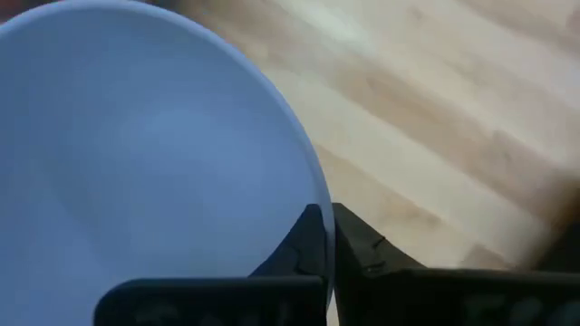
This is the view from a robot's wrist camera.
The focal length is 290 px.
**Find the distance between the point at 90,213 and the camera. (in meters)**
0.131

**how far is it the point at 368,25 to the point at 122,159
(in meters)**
0.200

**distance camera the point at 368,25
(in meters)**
0.230

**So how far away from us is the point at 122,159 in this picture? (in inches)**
4.9

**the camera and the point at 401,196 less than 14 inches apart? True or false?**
True.

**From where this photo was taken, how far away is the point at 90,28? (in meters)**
0.096

